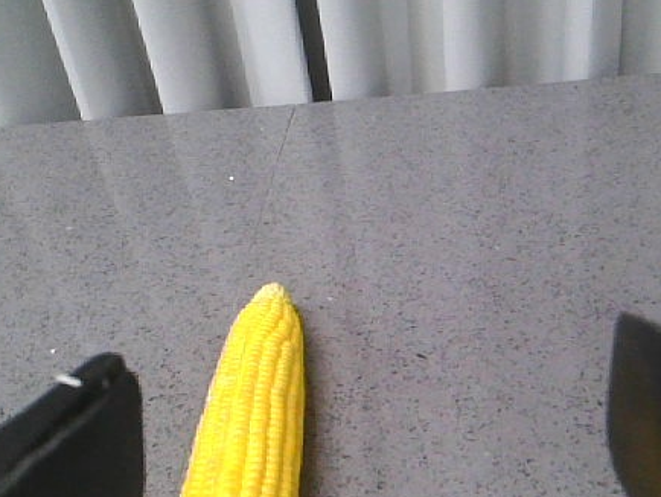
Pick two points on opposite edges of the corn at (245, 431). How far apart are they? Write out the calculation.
Real size ≈ 4.9 cm
Edges: (198, 426), (301, 438)
Size in pixels = sqrt((301 - 198)^2 + (438 - 426)^2) = 104 px
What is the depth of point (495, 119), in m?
0.67
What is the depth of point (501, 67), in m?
0.75
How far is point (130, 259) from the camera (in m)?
0.55
